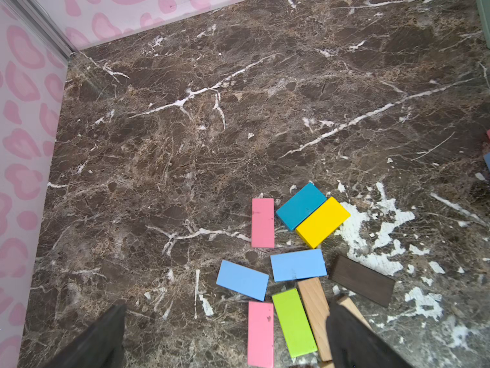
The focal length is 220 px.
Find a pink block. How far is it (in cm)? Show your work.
Location: (261, 310)
Edge pixels: (248, 335), (273, 335)
Span in the image = 273 - 248 = 25 px
True span: about 2.8 cm
Distance from the camera = focal length * true span / span in the image = 220 * 2.8 / 25 = 24.6 cm
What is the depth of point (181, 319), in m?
0.278
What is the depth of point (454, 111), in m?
0.289
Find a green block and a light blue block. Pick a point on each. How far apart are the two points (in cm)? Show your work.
Green block: pixel (287, 302), depth: about 24.7 cm
Light blue block: pixel (302, 264), depth: about 25.6 cm
Offset in the image plane: about 4.3 cm
Depth offset = 25.6 - 24.7 = 0.9 cm
Total distance = sqrt(offset in the image plane^2 + depth offset^2) = sqrt(4.3^2 + 0.9^2) = 4.4 cm
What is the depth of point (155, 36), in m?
0.452
